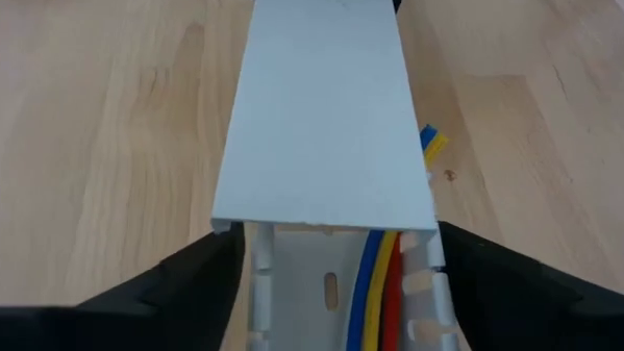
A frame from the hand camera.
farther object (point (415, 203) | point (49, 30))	point (49, 30)
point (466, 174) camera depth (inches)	5.9
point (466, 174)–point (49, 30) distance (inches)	8.3
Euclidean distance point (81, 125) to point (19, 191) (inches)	1.4
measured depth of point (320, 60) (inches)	4.2
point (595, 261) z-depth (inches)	5.3
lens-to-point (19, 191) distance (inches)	5.1
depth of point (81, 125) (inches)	5.7
